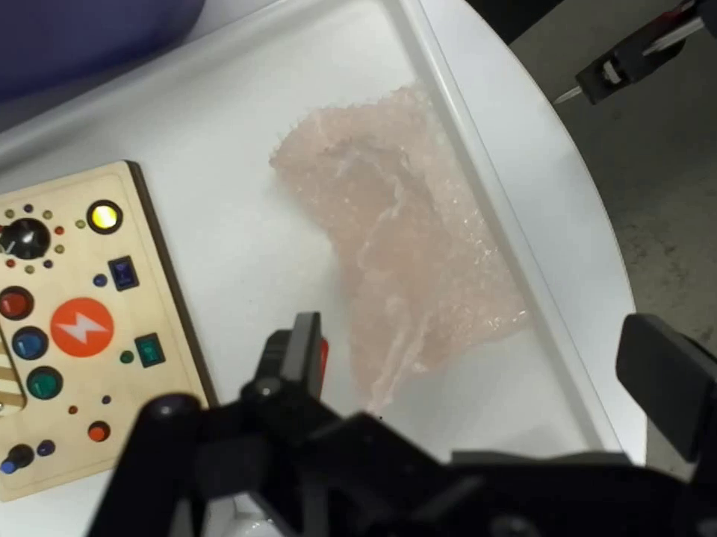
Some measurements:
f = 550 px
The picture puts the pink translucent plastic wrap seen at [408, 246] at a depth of forty centimetres.
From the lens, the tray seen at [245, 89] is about thirty-nine centimetres away.
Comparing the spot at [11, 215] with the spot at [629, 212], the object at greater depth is the spot at [629, 212].
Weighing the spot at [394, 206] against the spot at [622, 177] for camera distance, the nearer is the spot at [394, 206].
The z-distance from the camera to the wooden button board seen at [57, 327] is thirty-seven centimetres.
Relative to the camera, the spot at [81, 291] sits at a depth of thirty-seven centimetres.
